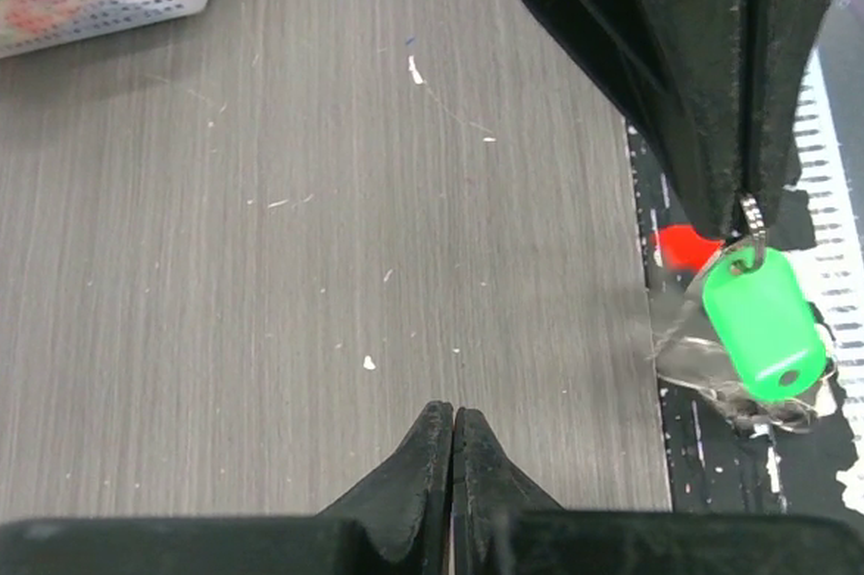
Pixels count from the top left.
> Would a 4 centimeters slot accommodate the bright-green tag widthwise? True or false?
True
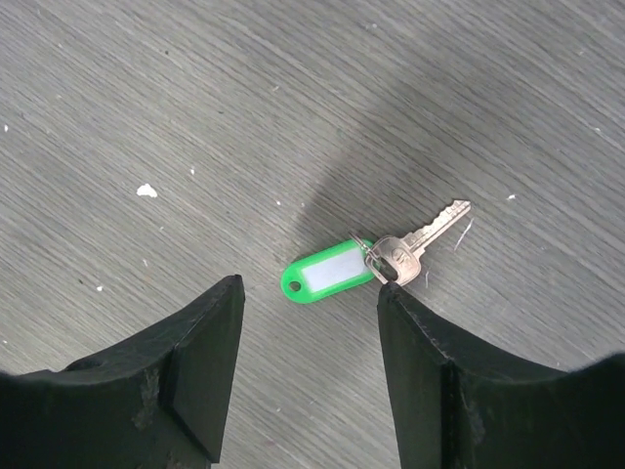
> Would a 1 centimeter slot accommodate the green-tagged key widthwise? True or false?
False
